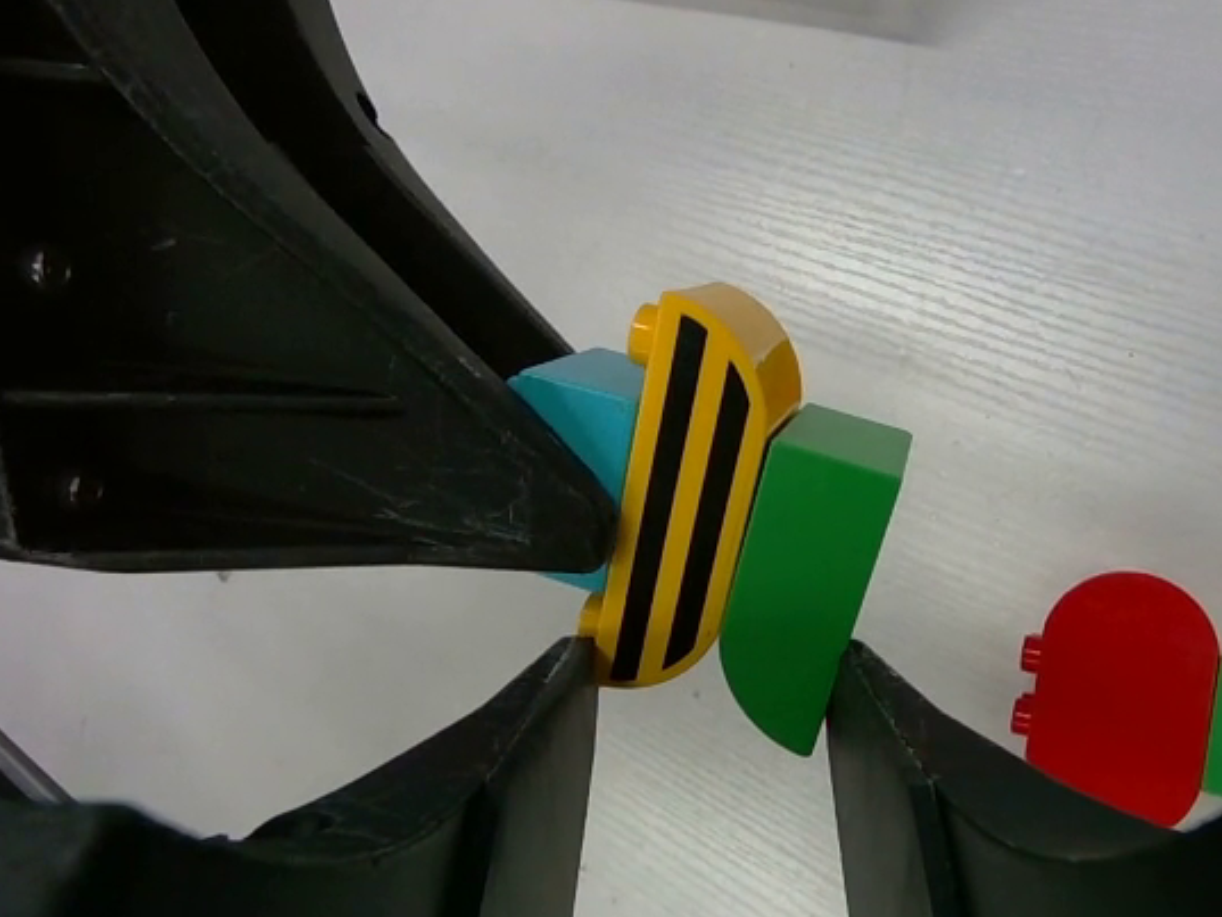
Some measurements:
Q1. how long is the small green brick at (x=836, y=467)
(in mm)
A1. 49

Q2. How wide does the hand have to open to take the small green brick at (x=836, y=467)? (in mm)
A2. 19

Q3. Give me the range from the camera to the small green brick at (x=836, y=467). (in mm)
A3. 124

